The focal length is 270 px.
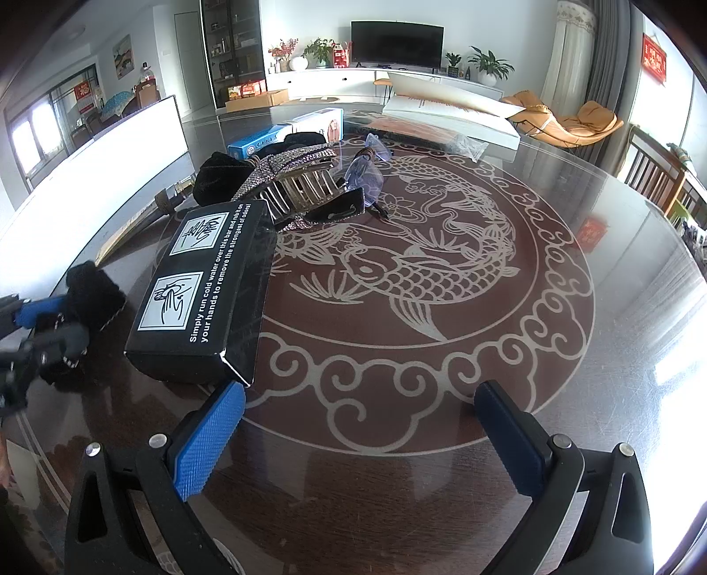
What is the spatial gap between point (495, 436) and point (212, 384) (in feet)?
0.465

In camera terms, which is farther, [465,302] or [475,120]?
[475,120]

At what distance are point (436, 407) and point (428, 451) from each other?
0.077ft

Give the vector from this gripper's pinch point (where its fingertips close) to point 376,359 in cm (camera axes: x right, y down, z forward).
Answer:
(0.9, -0.7, 1.3)

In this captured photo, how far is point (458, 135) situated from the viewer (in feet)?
1.030

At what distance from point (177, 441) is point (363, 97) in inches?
116.68

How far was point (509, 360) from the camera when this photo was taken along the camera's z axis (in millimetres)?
139

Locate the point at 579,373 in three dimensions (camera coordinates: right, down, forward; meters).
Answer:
(0.144, 0.045, 0.130)

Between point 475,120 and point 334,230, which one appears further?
point 475,120

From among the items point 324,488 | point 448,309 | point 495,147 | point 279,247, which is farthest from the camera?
point 495,147

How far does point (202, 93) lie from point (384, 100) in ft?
9.605

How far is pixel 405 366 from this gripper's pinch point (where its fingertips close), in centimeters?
2.6

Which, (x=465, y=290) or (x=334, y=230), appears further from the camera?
(x=334, y=230)

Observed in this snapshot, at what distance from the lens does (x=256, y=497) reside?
0.321ft

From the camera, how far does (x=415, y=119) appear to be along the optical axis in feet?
1.165

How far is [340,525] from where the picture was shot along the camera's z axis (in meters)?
0.092

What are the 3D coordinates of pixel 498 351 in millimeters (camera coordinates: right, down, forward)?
(82, 28, 142)

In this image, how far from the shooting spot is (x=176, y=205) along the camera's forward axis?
21.0 centimetres

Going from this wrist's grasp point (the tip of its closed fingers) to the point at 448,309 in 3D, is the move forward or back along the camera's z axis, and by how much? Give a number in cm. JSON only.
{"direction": "forward", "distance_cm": 3.1}

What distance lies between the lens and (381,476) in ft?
0.349

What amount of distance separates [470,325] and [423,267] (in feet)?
0.169

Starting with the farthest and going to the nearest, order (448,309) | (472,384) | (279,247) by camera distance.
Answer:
(279,247), (448,309), (472,384)

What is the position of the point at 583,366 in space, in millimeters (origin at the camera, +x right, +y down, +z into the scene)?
(149, 42, 132)

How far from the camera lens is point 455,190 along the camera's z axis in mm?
243

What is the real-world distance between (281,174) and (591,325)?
10.00 inches

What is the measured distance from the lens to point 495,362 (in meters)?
0.139

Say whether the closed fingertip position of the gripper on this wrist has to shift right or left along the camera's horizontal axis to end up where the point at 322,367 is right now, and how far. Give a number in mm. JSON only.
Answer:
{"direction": "left", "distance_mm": 20}
